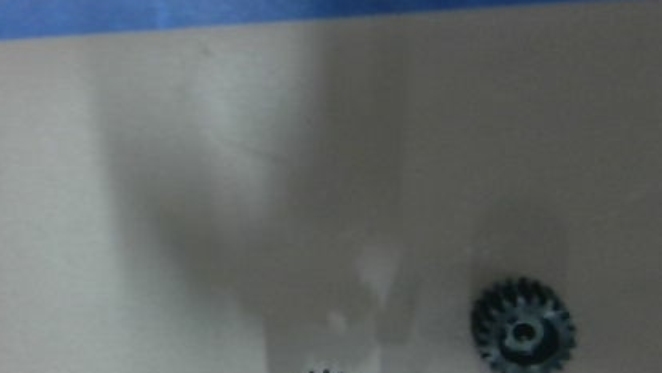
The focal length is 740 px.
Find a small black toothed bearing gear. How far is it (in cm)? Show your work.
Location: (523, 328)
Opposite edges: (476, 346), (570, 314)
Span in the image = √((570 - 476)² + (346 - 314)²) = 99 px
Real span ≈ 2.3 cm
Distance from the camera = focal length × real span / span in the image = 740 × 2.3 / 99 = 17.2 cm
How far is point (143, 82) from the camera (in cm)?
17.0
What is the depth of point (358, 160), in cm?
17.0
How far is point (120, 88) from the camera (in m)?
0.171
